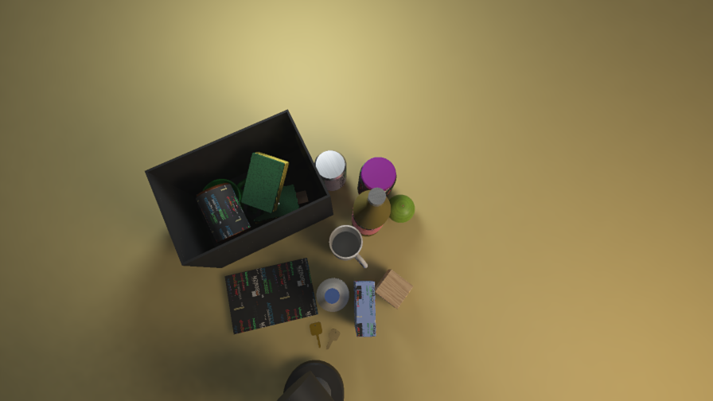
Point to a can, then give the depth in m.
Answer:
(223,212), 0.731 m

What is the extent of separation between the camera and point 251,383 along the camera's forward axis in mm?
831

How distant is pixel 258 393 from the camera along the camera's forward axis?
0.828m

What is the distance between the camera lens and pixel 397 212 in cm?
86.2

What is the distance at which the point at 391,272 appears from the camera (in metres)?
0.830

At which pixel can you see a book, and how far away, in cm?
[270, 295], 86.0 cm

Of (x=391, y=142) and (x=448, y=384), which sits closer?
(x=448, y=384)

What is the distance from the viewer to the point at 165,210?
0.695 m

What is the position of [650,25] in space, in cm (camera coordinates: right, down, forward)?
(85.7, -50.9, 106.1)

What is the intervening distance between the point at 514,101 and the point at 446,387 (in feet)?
2.481

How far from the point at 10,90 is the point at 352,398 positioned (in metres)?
1.170

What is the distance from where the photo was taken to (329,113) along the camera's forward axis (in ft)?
3.187

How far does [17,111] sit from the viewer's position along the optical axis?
94.3 cm

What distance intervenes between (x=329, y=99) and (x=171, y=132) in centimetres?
42.1

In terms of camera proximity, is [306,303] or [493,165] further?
[493,165]

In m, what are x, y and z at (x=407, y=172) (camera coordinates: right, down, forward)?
(0.131, -0.073, 0.946)

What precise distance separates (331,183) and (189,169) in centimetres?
30.6

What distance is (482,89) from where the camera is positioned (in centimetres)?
100.1

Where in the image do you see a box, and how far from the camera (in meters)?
(364, 309), 0.717 meters

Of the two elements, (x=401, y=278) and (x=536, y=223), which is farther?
(x=536, y=223)

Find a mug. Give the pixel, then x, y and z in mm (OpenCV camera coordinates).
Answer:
(347, 243), at (-23, 107, 899)
